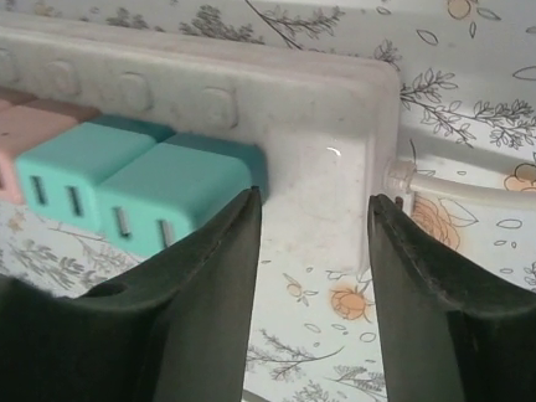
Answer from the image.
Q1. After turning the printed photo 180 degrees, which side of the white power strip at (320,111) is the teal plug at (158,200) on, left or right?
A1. right

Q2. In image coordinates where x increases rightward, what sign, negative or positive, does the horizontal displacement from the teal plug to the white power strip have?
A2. positive

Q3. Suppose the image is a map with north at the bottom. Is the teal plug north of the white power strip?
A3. yes

